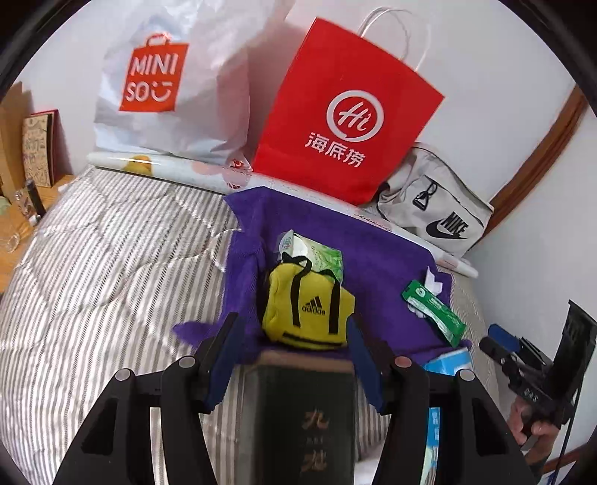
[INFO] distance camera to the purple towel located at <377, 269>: 33.7 centimetres.
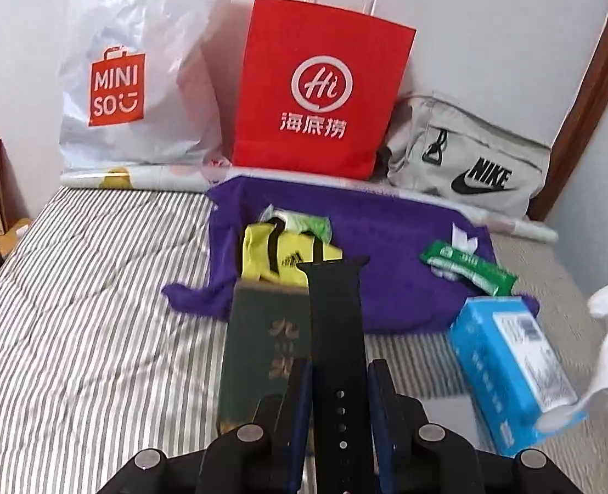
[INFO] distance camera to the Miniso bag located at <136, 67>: 33.7 centimetres.
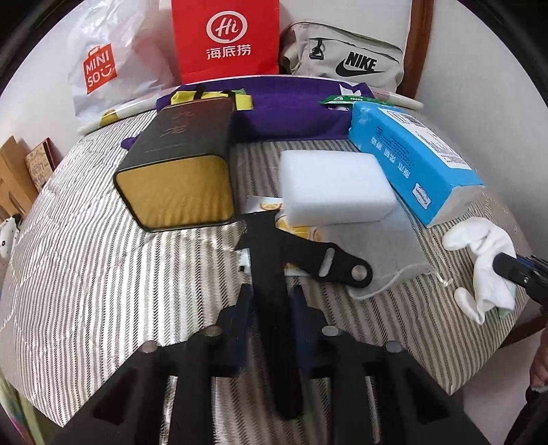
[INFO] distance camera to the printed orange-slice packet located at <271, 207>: 16.1 centimetres.
